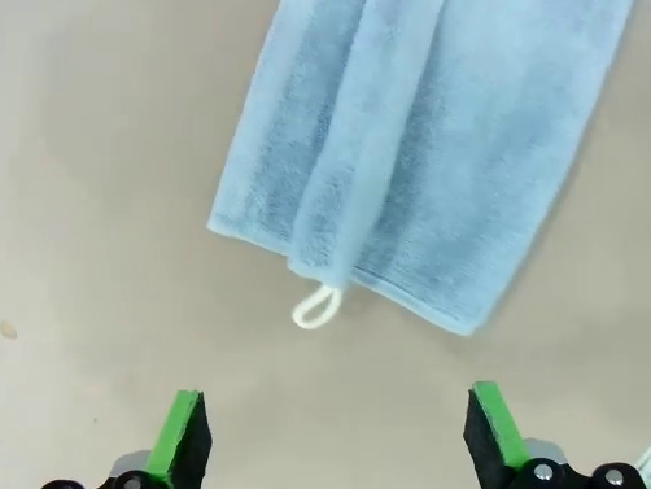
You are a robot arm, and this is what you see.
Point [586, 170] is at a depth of 23.7 centimeters.
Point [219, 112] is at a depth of 25.4 centimeters.
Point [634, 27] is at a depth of 21.0 centimeters.
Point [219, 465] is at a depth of 32.3 centimeters.
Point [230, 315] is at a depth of 28.7 centimeters.
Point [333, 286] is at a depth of 27.4 centimeters.
